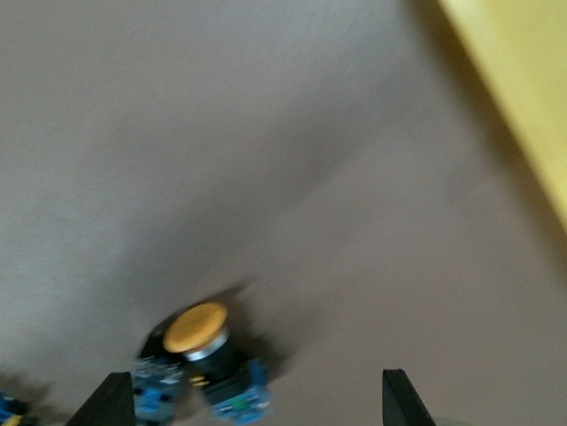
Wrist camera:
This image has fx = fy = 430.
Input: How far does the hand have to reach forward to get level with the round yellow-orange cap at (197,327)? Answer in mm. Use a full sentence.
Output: Only counting the approach direction, the round yellow-orange cap at (197,327) is forward of the fingertip plane by 84 millimetres.
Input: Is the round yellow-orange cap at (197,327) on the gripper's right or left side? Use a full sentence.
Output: The lateral correction needed for the round yellow-orange cap at (197,327) is to the left.
